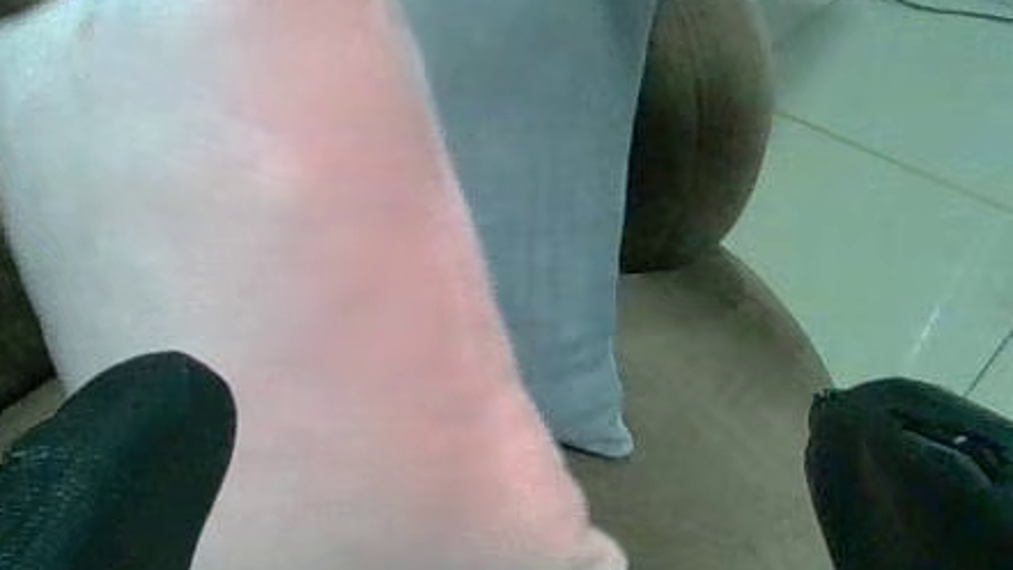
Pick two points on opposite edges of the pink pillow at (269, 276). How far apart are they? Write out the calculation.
Actual span ≈ 22.7 cm
Edges: (56, 362), (461, 199)
Span in the image = √((461 - 56)² + (362 - 199)²) = 437 px
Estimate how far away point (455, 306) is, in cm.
47.0
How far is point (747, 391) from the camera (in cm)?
66.5
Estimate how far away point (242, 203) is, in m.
0.437
